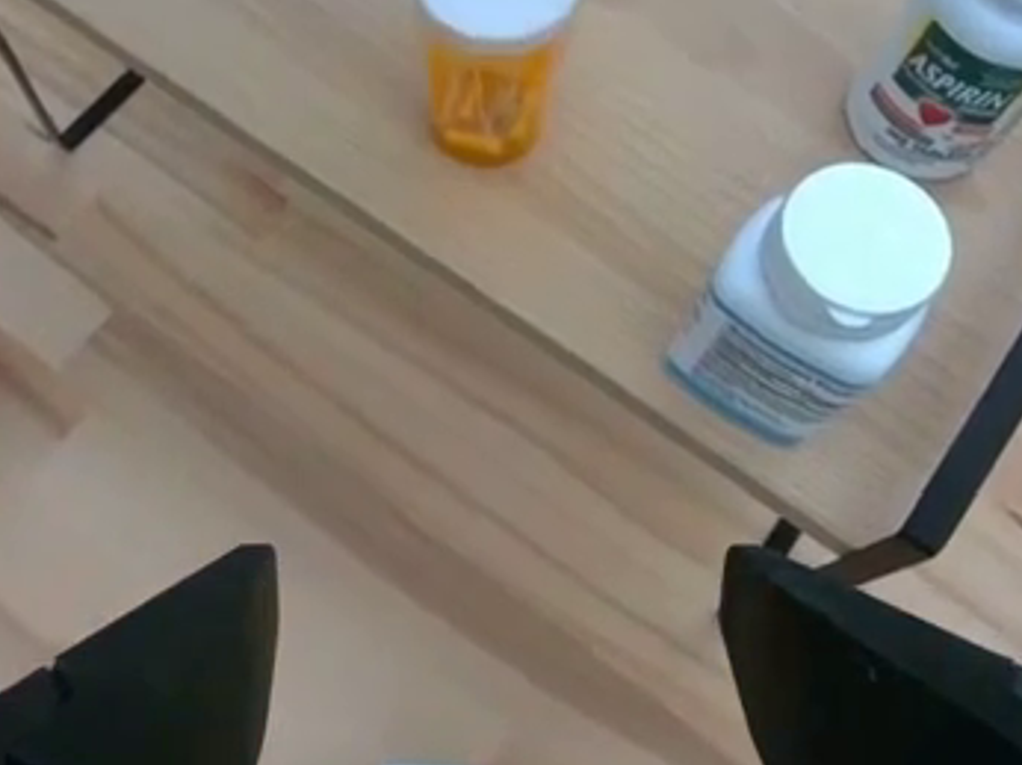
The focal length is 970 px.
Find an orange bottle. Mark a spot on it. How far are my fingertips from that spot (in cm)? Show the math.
Where the fingertips would meet: at (512, 583), depth ~ 10.9 cm
Orange bottle: at (491, 42), depth ~ 25.8 cm
Forward = object depth - fingertip depth = 25.8 - 10.9 = 14.9 cm
Right of the fingertips ~ 0.9 cm
Down from the fingertips ~ -11.9 cm
Straight-line distance = sqrt(forward**2 + right**2 + down**2) = sqrt(14.9**2 + 0.9**2 + (-11.9)**2) = 19.1 cm
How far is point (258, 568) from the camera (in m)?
0.099
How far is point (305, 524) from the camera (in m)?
0.432
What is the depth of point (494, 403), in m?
0.449
